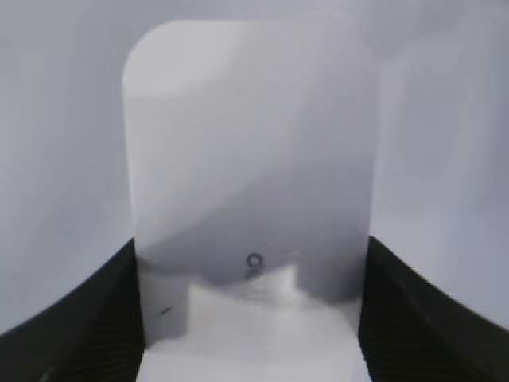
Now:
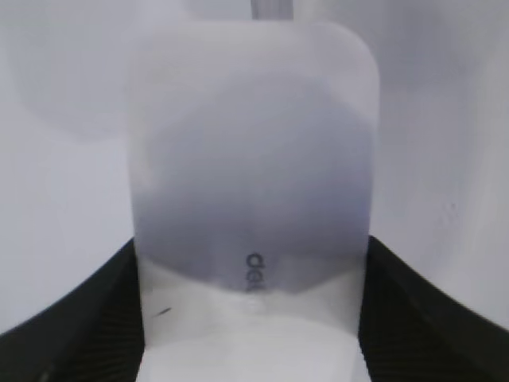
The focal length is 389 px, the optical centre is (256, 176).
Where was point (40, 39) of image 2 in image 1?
[407, 107]
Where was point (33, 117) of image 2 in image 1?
[365, 173]
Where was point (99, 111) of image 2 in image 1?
[422, 190]
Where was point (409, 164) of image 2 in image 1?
out of view
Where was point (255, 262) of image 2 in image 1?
moved
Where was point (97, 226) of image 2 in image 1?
hidden
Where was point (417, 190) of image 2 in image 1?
out of view
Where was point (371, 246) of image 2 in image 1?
on the gripper
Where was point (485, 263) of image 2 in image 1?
out of view
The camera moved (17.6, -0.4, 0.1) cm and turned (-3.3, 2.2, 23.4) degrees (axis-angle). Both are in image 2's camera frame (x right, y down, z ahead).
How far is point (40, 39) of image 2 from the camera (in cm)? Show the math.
Match in image 1: (407, 107)
Lens distortion: small
Corrected for the turn = (407, 107) rotated by (3.3, -2.2, -23.4) degrees = (348, 33)
Disparity in x = 348 - 40 = 308 px
Pixels from centre = 348 - 256 = 92 px
Depth = (focal length · move right - pixels from centre · move ahead) / disparity = (389 · 17.6 - 92 · 0.1) / 308 = (6846.4 - 9.2) / 308 = 6837.2 / 308 = 22.2 cm
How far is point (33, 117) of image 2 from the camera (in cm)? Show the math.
Match in image 1: (365, 173)
Lens distortion: small
Corrected for the turn = (365, 173) rotated by (3.3, -2.2, -23.4) degrees = (335, 111)
Disparity in x = 335 - 33 = 302 px
Pixels from centre = 335 - 256 = 79 px
Depth = (focal length · move right - pixels from centre · move ahead) / disparity = (389 · 17.6 - 79 · 0.1) / 302 = (6846.4 - 7.9) / 302 = 6838.5 / 302 = 22.6 cm
